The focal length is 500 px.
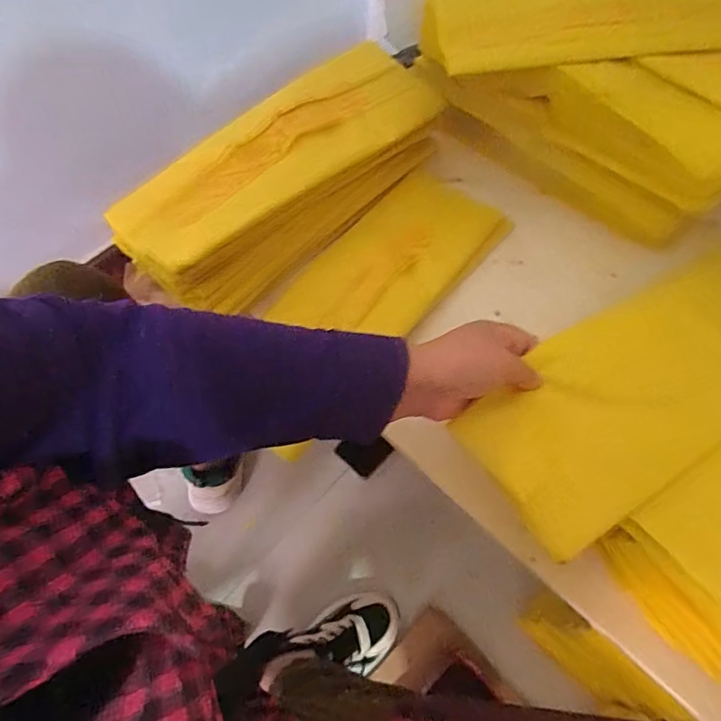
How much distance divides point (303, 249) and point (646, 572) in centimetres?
43.7

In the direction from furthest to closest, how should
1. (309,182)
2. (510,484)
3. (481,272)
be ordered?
(481,272) > (309,182) > (510,484)

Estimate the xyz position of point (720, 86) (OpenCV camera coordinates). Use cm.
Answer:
(35.2, -26.8, 48.7)

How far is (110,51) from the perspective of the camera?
751mm

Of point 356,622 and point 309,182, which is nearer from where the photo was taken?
point 309,182

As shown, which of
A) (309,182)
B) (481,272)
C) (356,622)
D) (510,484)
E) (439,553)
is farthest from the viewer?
(439,553)

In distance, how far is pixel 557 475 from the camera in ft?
1.19

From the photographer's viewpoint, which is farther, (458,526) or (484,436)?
(458,526)

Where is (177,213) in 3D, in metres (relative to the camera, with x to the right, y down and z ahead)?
(-0.179, -0.144, 0.486)

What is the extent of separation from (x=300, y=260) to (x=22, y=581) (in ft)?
1.37

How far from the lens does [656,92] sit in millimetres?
493

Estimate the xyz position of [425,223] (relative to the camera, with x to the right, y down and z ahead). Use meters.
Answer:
(0.073, -0.156, 0.566)

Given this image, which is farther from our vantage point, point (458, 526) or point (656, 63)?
point (458, 526)

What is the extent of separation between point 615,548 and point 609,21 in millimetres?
505

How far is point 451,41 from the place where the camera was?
0.51m

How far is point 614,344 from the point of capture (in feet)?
1.35

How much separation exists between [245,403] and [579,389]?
0.26 meters

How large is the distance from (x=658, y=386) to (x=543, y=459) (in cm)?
12.2

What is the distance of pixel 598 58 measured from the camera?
498 mm

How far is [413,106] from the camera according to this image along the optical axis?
1.853 feet

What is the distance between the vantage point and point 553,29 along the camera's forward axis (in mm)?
504

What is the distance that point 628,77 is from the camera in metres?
0.49

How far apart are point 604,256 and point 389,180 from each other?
26.8 cm
